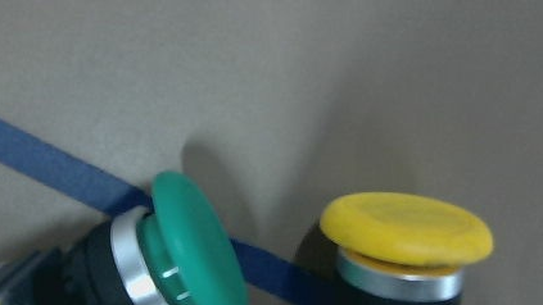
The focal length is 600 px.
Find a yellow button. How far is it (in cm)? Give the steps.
Location: (392, 227)
Endpoints: (321, 220), (492, 239)
Size in the image = √((492 - 321)² + (239 - 220)²) = 172 px
True size ≈ 4.2 cm
Depth = focal length · true size / size in the image = 600 · 4.2 / 172 = 14.7 cm
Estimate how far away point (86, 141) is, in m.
0.17
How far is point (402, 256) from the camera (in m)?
0.14
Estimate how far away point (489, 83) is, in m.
0.17
